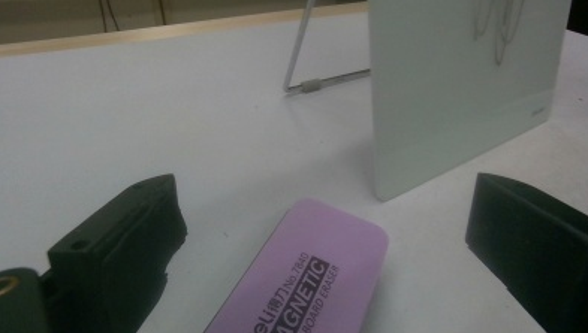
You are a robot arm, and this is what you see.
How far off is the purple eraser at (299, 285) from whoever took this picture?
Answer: About 0.131 metres.
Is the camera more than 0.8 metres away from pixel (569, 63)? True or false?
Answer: False.
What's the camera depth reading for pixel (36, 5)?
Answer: About 1.045 metres.
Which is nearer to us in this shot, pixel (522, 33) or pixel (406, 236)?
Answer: Pixel (406, 236).
